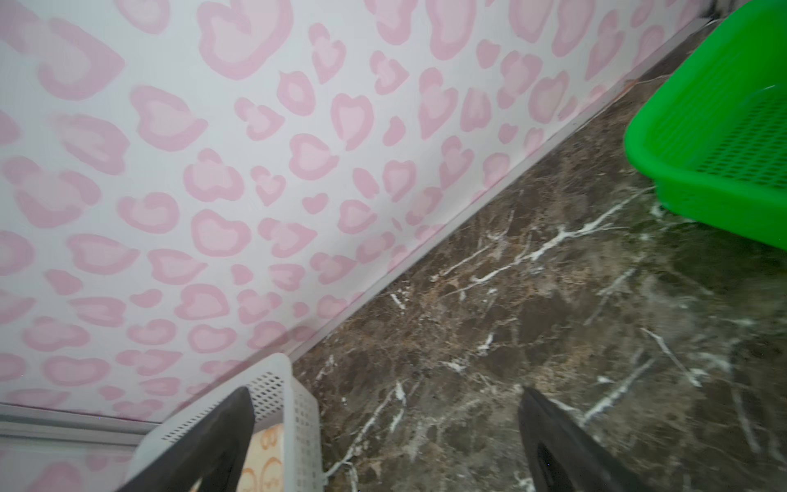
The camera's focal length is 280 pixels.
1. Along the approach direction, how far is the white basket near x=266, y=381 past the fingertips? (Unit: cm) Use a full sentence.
The fingertips would draw even with the white basket near x=266, y=381 after a forward move of 23 centimeters.
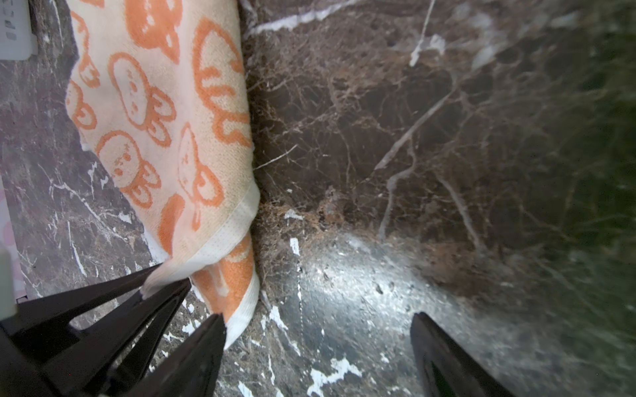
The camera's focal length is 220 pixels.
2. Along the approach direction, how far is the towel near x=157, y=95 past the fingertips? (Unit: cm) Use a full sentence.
The fingertips would draw even with the towel near x=157, y=95 after a forward move of 11 centimeters.
